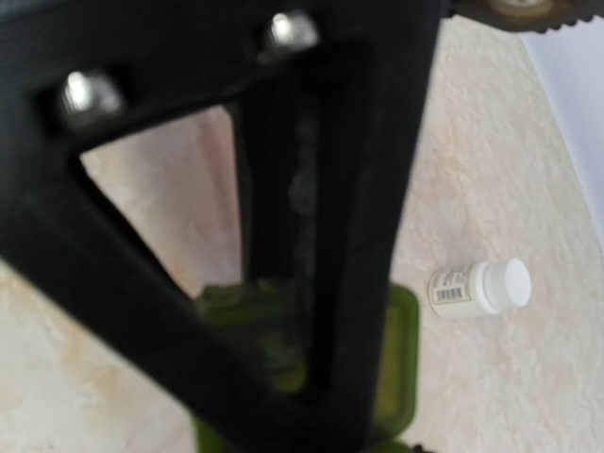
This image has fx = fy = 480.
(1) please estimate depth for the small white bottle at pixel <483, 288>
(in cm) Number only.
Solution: 27.2
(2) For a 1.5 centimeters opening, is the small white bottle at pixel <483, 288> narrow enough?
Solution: No.
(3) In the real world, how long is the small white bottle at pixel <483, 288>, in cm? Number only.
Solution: 6.5
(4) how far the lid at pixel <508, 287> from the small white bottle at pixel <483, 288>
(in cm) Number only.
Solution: 1.5
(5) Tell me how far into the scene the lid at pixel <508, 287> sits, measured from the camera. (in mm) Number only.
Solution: 261
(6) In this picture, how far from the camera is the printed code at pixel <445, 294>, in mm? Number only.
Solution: 293
